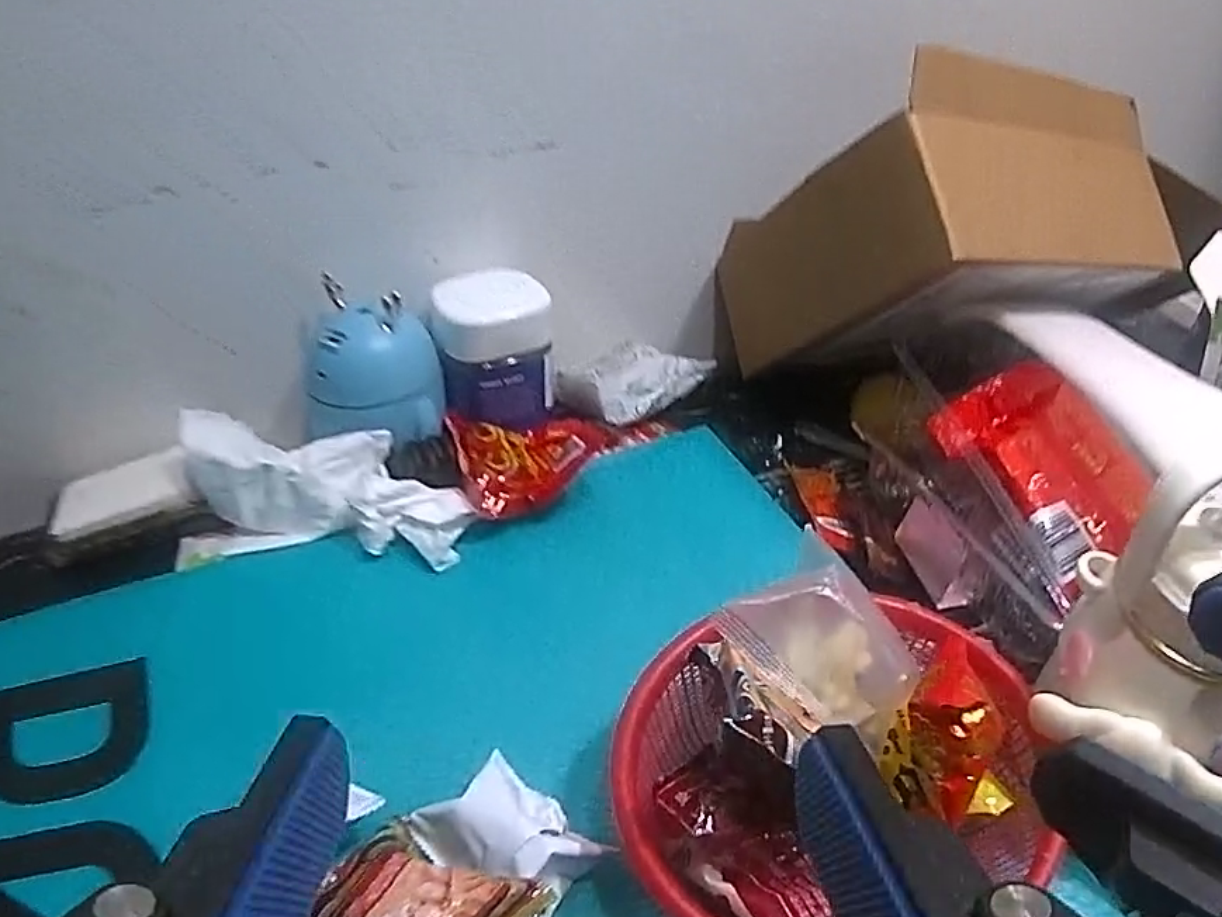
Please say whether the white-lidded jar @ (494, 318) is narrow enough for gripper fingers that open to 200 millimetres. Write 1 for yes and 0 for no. 1
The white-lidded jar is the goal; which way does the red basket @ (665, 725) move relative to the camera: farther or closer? farther
